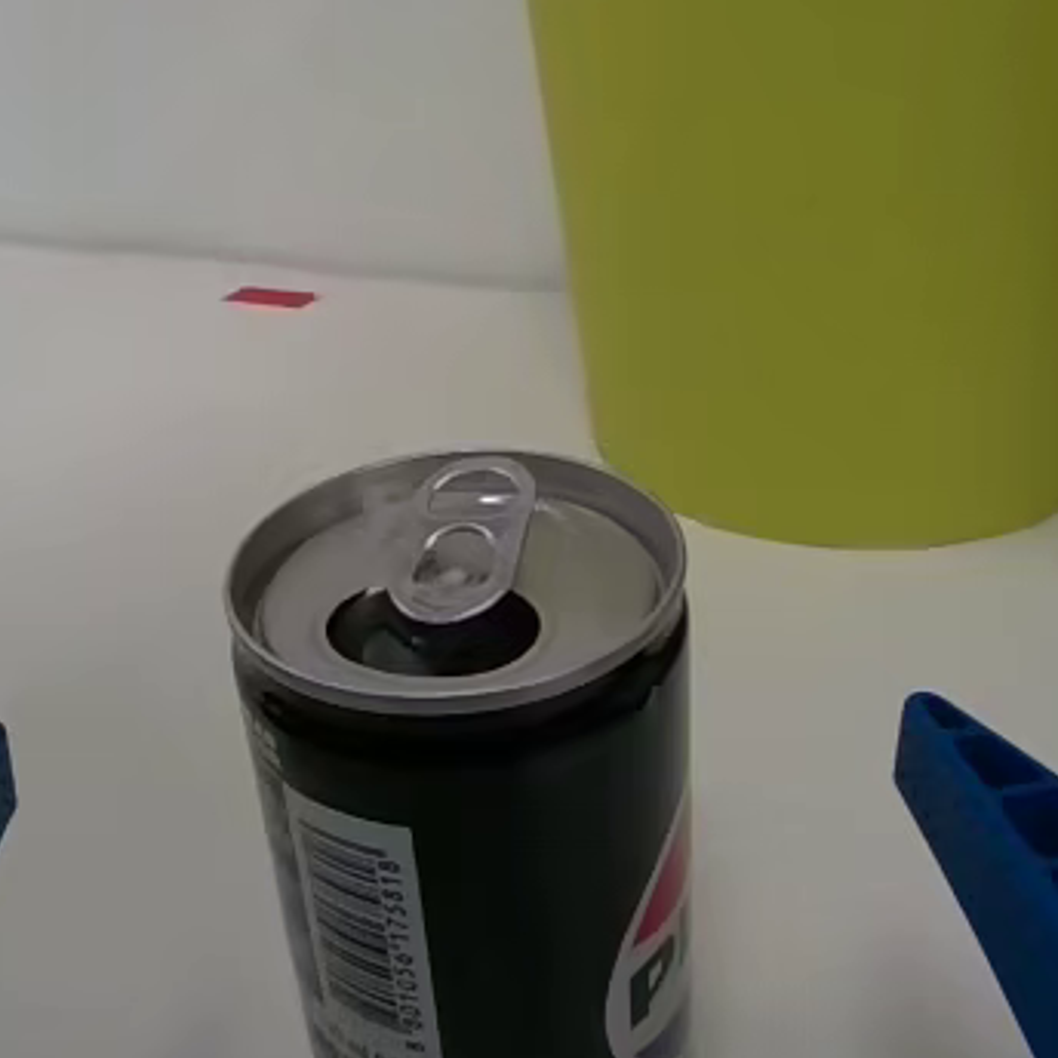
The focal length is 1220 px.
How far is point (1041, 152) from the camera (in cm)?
27.2
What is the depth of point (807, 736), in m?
0.258
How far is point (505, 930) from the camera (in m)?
0.128
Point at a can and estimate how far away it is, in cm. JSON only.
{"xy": [469, 742], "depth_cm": 11.9}
